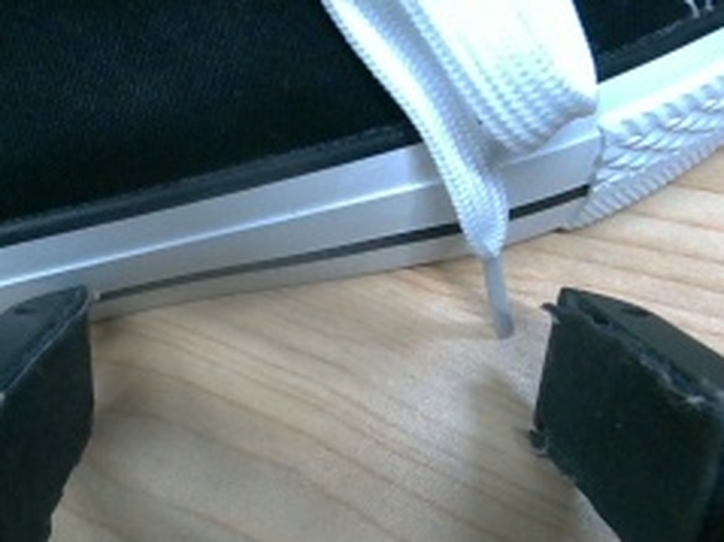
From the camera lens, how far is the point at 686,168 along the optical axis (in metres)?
0.132

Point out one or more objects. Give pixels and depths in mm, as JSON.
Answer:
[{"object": "black-and-white sneaker", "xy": [62, 134], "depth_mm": 85}]

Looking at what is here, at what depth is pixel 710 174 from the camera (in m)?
0.145

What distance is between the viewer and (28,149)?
0.276 ft

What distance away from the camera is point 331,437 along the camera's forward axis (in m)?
0.107

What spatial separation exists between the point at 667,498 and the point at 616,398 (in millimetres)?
12

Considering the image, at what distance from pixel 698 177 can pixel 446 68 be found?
8.0cm

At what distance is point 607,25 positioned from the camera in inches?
4.16

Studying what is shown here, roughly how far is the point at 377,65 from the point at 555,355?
4.5cm

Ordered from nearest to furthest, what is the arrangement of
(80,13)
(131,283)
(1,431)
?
(1,431) < (80,13) < (131,283)

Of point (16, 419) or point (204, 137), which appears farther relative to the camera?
point (204, 137)

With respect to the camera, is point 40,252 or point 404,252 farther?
point 404,252

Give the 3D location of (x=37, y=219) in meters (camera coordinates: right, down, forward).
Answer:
(-0.046, -0.008, 0.088)

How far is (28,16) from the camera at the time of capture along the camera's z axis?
0.260 ft

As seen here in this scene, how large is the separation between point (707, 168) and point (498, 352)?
0.206ft

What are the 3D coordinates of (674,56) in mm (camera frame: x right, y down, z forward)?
(46, -32, 110)

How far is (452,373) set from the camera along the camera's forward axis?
11.5 cm

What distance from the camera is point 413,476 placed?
105 mm
